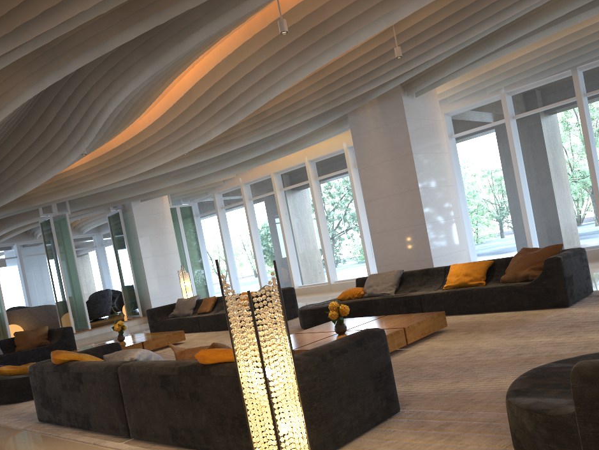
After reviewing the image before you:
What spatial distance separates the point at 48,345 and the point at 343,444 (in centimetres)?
961

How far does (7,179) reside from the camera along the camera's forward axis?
1220 centimetres

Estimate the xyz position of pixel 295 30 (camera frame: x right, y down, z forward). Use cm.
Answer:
(-4, -237, 710)

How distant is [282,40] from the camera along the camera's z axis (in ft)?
24.0

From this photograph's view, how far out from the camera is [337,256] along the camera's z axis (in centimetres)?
1490

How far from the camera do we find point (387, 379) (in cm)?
351

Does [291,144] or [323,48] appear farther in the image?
[291,144]

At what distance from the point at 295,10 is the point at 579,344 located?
4802 millimetres

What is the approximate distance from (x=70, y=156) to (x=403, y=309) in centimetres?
656

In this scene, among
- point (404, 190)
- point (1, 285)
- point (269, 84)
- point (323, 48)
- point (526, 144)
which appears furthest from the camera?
point (1, 285)

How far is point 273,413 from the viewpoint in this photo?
2.26 m

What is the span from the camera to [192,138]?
10710mm

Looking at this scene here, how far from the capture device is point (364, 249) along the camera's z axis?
13965mm

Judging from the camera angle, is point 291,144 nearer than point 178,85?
No

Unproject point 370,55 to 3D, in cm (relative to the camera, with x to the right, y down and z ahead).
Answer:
(105, -249, 849)

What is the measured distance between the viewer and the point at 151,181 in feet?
48.6

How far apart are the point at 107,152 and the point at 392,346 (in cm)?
873

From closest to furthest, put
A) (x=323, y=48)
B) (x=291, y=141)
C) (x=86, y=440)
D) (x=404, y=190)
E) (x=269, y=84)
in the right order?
(x=86, y=440) < (x=323, y=48) < (x=269, y=84) < (x=404, y=190) < (x=291, y=141)

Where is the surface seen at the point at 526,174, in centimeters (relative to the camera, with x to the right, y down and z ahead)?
(454, -101, 1121)

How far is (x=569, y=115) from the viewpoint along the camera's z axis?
10.6 m

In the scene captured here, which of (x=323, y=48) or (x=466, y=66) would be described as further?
(x=466, y=66)

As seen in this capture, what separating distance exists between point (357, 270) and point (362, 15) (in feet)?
28.3

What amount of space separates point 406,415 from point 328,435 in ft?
2.25
